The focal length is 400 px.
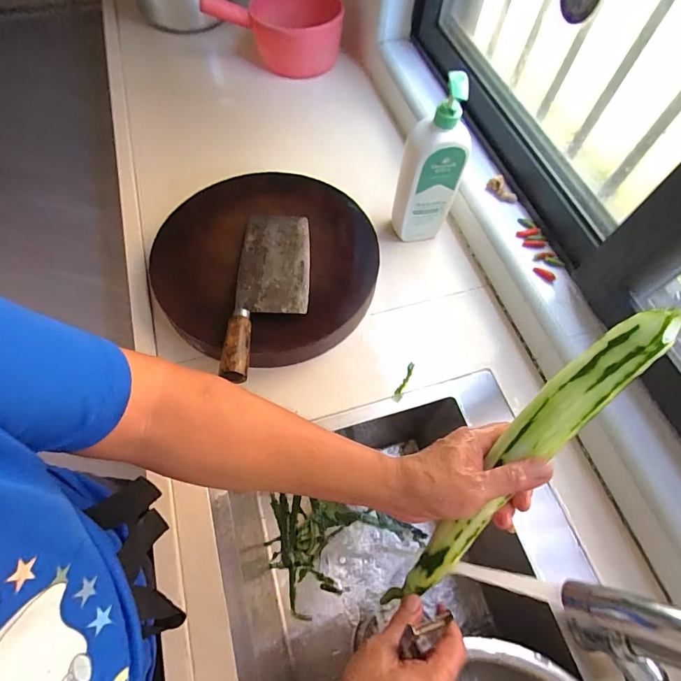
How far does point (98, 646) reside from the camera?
261 mm

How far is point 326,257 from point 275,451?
1.271 ft

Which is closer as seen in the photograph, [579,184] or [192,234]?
[579,184]

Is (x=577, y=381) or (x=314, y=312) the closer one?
(x=577, y=381)

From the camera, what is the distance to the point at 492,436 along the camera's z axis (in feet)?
1.217

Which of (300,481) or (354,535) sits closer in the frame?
(300,481)

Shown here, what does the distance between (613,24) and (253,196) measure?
62.0 cm

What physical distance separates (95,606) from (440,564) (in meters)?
0.294

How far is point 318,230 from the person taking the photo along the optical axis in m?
0.678

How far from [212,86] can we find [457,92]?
86.9 cm

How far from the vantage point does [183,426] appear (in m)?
0.319

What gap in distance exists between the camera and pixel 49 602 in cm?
23.1

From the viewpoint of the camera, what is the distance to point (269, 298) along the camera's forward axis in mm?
587

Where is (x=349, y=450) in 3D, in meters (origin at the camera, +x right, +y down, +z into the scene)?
(0.008, 0.098, 0.354)

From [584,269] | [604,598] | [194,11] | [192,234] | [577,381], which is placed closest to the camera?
[604,598]

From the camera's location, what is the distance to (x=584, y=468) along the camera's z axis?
55.6 centimetres

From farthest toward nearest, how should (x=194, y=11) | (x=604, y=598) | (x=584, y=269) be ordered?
(x=194, y=11)
(x=584, y=269)
(x=604, y=598)

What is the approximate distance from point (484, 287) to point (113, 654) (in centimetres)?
66.0

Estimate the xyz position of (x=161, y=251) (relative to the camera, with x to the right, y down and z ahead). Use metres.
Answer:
(-0.292, -0.146, 0.650)

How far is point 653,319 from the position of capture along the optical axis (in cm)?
29.7

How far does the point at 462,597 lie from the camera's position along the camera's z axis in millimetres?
667

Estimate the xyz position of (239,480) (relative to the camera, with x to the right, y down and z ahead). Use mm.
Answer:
(-88, 123, 347)

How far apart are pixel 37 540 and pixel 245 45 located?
40.88 inches
